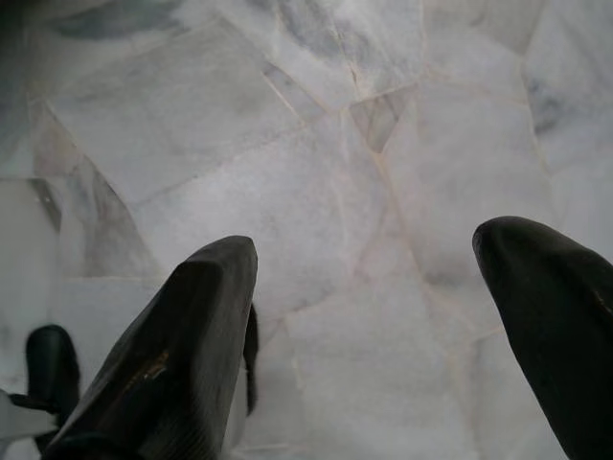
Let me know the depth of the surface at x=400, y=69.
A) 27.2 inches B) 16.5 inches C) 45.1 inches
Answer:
A)
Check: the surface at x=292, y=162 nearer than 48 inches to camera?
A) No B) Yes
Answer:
B)
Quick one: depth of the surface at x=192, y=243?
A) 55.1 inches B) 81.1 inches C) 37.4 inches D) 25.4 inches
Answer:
D)
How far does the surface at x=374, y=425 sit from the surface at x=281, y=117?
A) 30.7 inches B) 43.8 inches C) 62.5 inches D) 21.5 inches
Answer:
D)
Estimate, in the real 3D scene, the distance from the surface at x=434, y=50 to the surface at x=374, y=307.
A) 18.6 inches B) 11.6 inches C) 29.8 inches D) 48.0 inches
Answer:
A)
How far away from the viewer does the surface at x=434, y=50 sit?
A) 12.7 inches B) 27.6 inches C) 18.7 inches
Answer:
B)
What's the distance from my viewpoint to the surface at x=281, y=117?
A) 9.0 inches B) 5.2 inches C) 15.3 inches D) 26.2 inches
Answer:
D)
